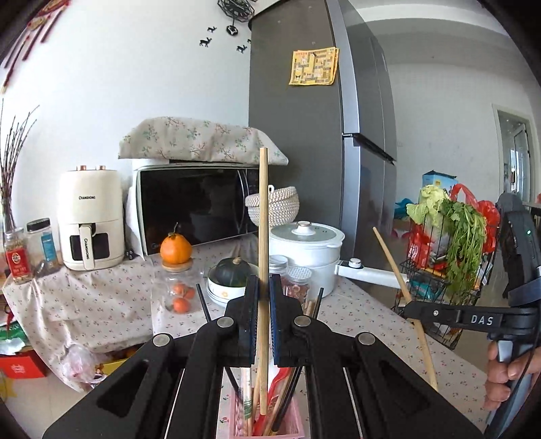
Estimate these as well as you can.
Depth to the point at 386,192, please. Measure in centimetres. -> I'd say 106.3 centimetres.
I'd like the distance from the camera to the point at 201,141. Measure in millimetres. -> Close to 549 millimetres.
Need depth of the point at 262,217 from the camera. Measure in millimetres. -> Approximately 147 millimetres.
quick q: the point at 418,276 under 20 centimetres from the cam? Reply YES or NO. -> NO
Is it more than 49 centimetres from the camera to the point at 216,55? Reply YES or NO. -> YES
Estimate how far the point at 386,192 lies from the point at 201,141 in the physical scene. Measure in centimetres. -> ~104.1 centimetres
